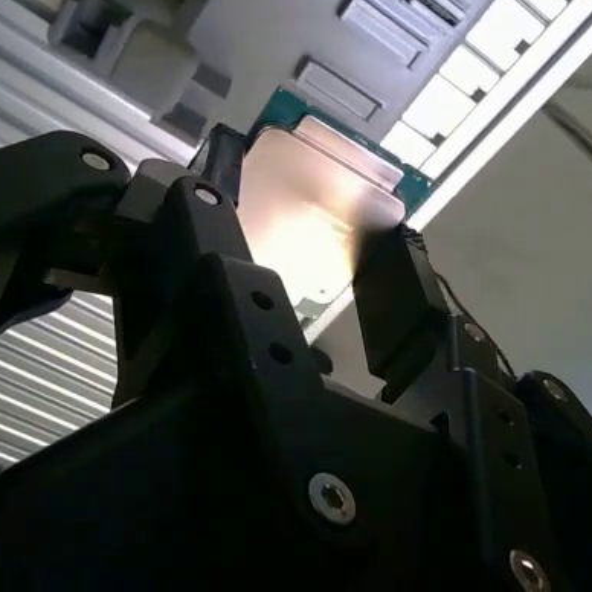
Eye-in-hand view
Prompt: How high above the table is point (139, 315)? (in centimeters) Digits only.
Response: 30.6

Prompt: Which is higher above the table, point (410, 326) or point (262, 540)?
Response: point (262, 540)

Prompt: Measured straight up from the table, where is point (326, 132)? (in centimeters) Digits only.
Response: 25.7

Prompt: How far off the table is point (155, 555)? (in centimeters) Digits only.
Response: 35.2

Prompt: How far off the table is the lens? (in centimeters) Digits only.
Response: 38.4

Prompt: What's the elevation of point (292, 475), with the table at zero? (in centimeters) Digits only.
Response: 34.6

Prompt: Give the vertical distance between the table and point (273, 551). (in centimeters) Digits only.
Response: 35.1

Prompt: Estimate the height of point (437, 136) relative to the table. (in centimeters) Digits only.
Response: 0.0

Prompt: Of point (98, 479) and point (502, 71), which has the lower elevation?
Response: point (502, 71)

